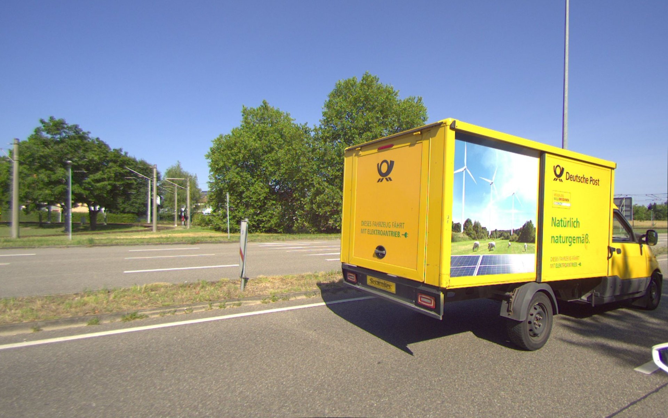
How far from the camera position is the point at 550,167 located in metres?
3.90

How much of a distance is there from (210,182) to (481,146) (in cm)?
4661

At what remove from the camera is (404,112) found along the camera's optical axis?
276 centimetres

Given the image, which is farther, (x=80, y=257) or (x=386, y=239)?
(x=80, y=257)

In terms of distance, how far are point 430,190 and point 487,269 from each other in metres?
1.06

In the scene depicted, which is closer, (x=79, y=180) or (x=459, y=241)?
(x=459, y=241)

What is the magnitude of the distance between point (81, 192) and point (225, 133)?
17.4m

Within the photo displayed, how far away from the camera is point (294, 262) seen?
310cm

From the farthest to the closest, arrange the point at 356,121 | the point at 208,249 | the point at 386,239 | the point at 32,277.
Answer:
the point at 208,249, the point at 32,277, the point at 386,239, the point at 356,121

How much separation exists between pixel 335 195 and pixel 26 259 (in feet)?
43.0

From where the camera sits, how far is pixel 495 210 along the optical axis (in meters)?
3.43

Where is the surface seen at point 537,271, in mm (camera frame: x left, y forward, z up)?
(-2237, 3810, -637)

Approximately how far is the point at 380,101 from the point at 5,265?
39.5 feet

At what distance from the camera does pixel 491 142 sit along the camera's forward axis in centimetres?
335

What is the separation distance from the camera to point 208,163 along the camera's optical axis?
153 feet

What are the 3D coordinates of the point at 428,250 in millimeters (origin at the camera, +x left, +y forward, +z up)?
(-815, 3025, -327)

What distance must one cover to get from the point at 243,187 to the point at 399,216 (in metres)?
47.6

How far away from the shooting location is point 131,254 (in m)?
12.6

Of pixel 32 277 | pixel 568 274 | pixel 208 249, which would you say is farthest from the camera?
pixel 208 249

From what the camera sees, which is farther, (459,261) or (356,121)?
(459,261)

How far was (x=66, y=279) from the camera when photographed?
749 cm

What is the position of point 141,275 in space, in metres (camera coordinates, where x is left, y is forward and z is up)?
(4.55, 7.99, -1.43)

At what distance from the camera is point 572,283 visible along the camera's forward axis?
4.35 metres
